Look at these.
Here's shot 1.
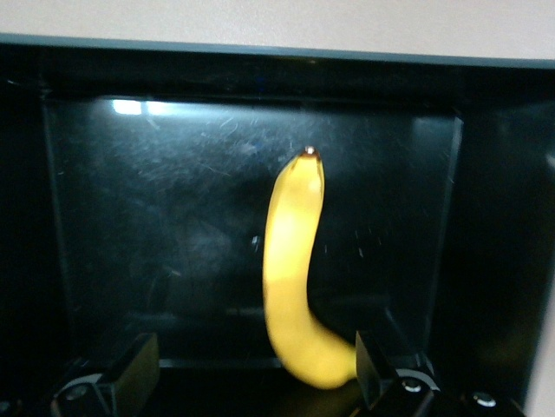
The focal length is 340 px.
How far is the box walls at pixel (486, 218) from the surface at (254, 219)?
about 161 mm
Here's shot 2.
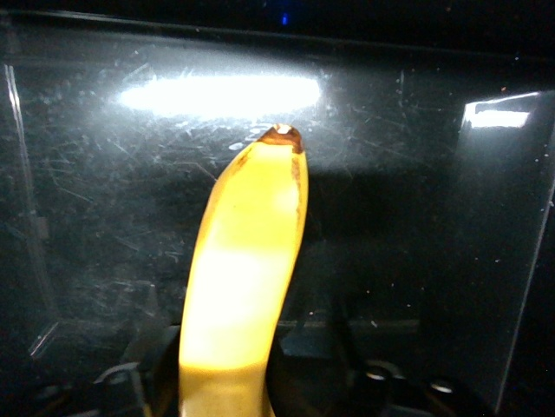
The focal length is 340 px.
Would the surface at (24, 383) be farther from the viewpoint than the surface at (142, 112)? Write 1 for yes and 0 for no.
1
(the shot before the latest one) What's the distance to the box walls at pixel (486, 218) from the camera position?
about 223 mm
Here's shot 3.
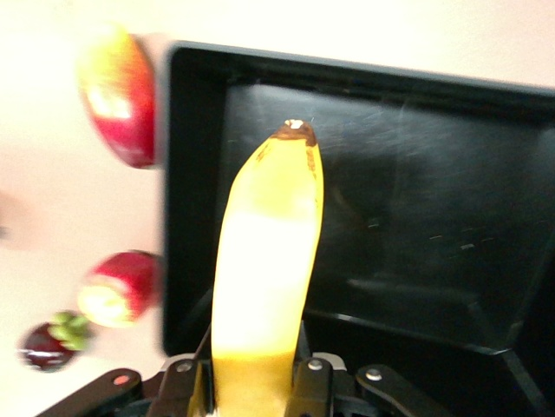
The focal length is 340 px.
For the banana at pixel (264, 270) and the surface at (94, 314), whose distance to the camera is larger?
the surface at (94, 314)
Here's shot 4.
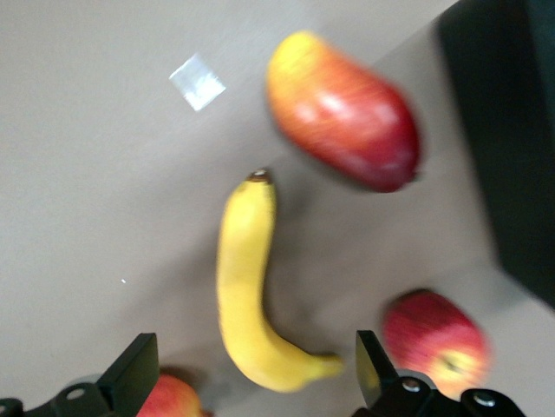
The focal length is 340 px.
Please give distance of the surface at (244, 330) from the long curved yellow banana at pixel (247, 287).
about 34 mm
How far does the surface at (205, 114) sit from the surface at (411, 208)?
about 175 mm
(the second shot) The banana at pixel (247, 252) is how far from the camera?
about 106 mm
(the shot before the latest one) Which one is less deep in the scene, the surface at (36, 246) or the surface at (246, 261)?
the surface at (246, 261)
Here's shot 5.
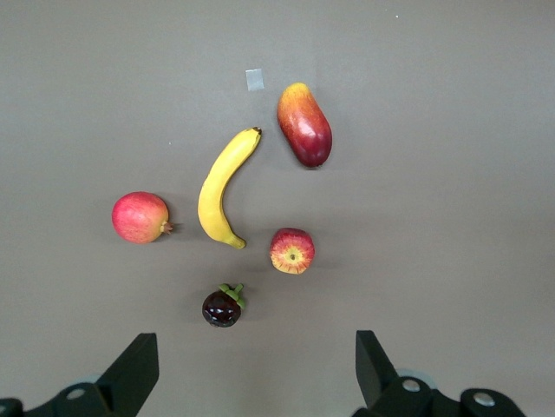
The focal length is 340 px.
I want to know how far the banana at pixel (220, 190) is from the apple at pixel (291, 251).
about 138 mm
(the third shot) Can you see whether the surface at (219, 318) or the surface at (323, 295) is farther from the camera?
the surface at (323, 295)
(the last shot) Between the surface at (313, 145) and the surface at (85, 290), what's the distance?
about 447 mm
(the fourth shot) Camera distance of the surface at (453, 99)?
about 248 mm
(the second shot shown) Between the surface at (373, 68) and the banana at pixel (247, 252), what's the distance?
about 84 mm
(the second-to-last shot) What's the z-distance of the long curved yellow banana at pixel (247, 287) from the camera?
about 234 mm
